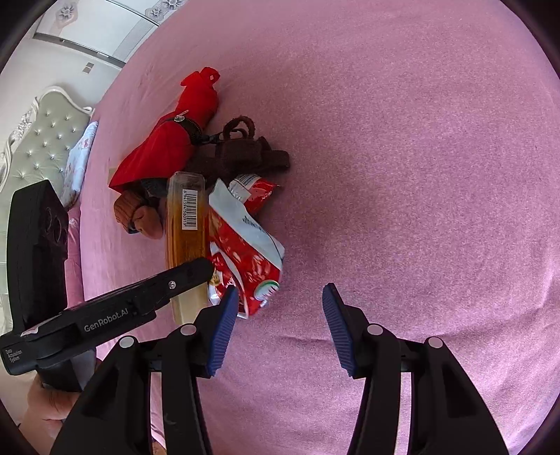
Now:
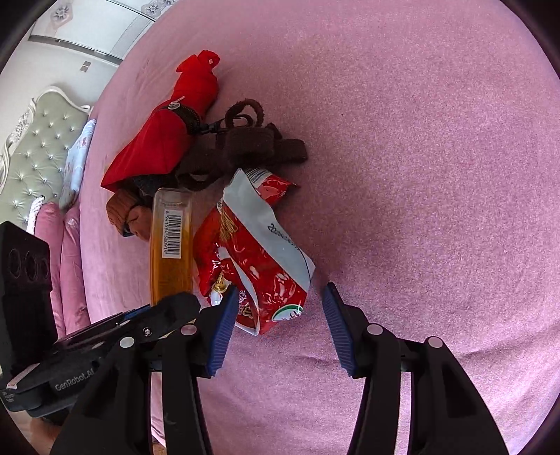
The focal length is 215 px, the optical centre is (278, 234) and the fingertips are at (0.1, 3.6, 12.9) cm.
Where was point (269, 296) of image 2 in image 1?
[250, 275]
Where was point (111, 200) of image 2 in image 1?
[118, 200]
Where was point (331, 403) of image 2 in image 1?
[311, 382]
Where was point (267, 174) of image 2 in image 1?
[257, 178]
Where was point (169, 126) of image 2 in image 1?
[174, 137]
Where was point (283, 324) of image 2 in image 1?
[268, 308]
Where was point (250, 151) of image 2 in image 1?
[243, 159]
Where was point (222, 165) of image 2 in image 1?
[220, 170]
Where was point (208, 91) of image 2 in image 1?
[209, 105]
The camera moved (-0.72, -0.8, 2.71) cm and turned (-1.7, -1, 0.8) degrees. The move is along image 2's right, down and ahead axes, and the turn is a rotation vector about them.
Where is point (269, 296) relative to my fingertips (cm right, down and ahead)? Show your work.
Same point in image 1: (250, 275)
Lens distortion: small
With the camera's turn undone = (250, 275) rotated by (1.7, 1, -0.8) degrees = (254, 269)
Parallax in y = 269 − 296 = -27 px
Pixels from centre = 269 − 234 = 35 px
Depth = (focal length × move down − pixels from centre × move ahead) ÷ parallax = (215 × (-0.8) − 35 × 2.71) ÷ (-27) = (-172 − 94.85) ÷ (-27) = -266.85 ÷ (-27) = 9.9 cm
Right of the camera = (x − centre x) × depth ÷ focal length = (269 − 278) × 9.9 ÷ 215 = -0.4 cm
Down from the camera = (y − centre y) × depth ÷ focal length = (296 − 234) × 9.9 ÷ 215 = 2.9 cm
Offset = (right, down, depth) − fingertips = (-0.4, 2.9, 9.9) − (0.1, 3.6, 12.9) = (-0.5, -0.7, -3.0) cm
Between the fingers? maybe
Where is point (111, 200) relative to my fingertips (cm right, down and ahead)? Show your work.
Same point in image 1: (118, 200)
Lens distortion: too large to triangulate
Depth by eye ≈ 20.1 cm
Right of the camera ≈ -20.4 cm
Down from the camera ≈ -4.2 cm
Offset = (right, down, depth) − fingertips = (-20.4, -4.2, 20.1) − (0.1, 3.6, 12.9) = (-20.5, -7.8, 7.2) cm
Between the fingers? no
